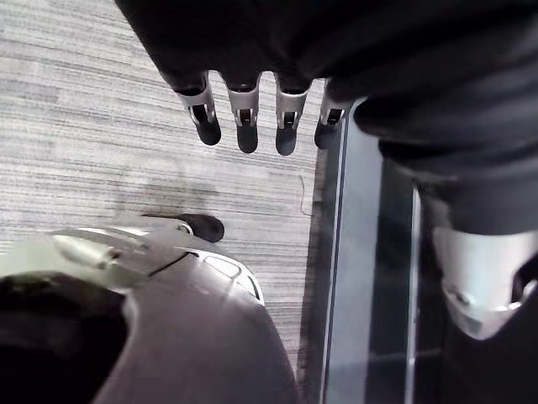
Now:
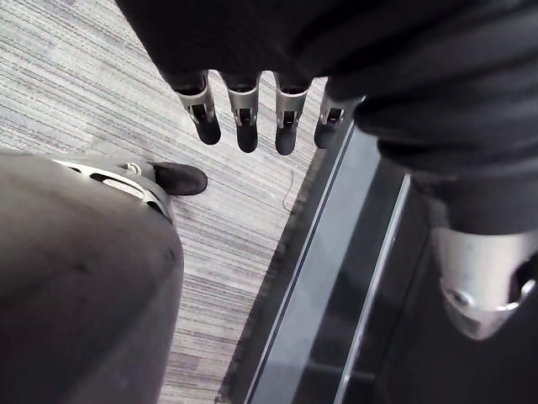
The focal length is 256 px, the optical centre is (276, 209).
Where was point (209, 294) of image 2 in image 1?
hidden
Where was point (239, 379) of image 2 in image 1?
[309, 384]
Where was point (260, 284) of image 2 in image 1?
[302, 292]
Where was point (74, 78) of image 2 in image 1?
[81, 166]
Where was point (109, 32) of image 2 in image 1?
[95, 113]
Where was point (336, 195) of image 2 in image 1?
[349, 191]
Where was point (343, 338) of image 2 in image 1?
[397, 324]
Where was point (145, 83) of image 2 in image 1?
[141, 147]
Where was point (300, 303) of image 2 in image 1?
[345, 303]
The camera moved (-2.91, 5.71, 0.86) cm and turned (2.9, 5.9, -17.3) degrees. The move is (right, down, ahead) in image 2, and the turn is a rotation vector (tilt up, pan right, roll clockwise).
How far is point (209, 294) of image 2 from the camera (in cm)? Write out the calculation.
Same point in image 1: hidden, so can't triangulate
Depth: about 58.6 cm
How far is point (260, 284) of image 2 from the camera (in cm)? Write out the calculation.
Same point in image 1: (302, 292)
Lens distortion: small
With the camera's turn undone = (302, 292) rotated by (-2.9, -5.9, 17.3) degrees = (248, 306)
Disparity in y = 306 - 284 = 22 px
Pixels from centre = 306 - 209 = 97 px
Depth = (focal length * move down - pixels from centre * move ahead) / disparity = (256 * 5.71 - 97 * 0.86) / 22 = (1461.76 - 83.42) / 22 = 1378.34 / 22 = 62.7 cm
